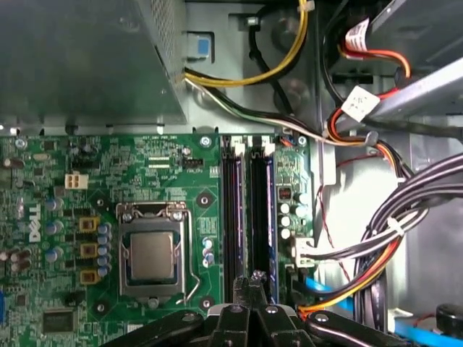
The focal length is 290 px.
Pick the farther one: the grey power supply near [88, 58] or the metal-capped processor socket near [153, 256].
The metal-capped processor socket.

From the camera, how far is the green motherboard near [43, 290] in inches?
~8.0 inches.

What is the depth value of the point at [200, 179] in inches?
~8.4 inches.

